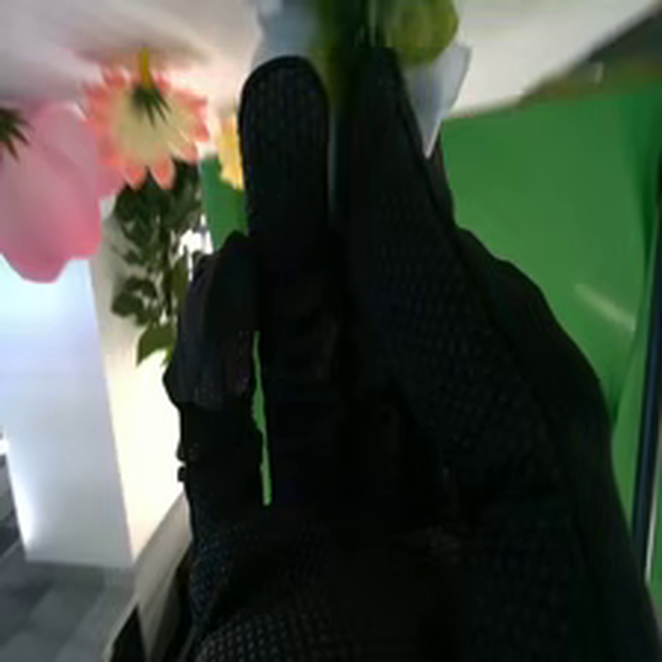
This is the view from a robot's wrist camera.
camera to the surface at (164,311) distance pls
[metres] 2.456 m
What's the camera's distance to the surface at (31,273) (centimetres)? 13.1 cm
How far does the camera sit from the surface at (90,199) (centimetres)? 13.8 cm
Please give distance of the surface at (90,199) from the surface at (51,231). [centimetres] 1.5 cm
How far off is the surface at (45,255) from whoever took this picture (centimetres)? 13.2 cm
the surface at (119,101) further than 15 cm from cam no
